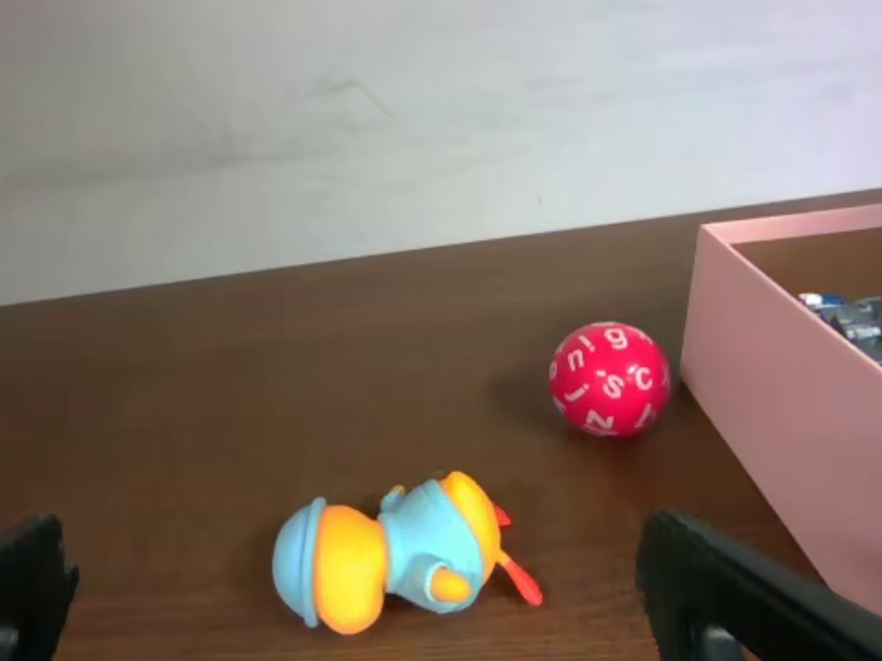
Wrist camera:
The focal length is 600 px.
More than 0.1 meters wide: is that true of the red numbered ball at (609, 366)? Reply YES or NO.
NO
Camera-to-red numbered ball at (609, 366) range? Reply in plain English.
0.319 meters or so.
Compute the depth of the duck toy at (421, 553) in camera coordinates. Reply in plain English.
Maybe 0.248 meters.
